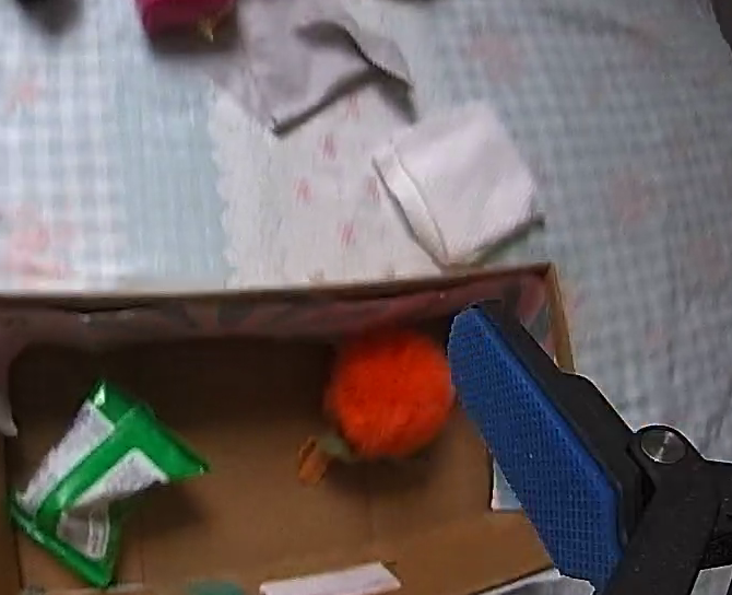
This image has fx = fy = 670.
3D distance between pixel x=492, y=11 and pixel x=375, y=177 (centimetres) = 19
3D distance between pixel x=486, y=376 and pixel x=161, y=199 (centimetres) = 34
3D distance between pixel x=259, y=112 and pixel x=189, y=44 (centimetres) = 7
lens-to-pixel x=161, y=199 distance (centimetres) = 41
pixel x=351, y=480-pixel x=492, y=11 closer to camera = pixel x=351, y=480
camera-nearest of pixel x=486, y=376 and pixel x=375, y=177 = pixel x=486, y=376
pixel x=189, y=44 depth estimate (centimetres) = 43
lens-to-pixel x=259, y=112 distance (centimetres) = 43
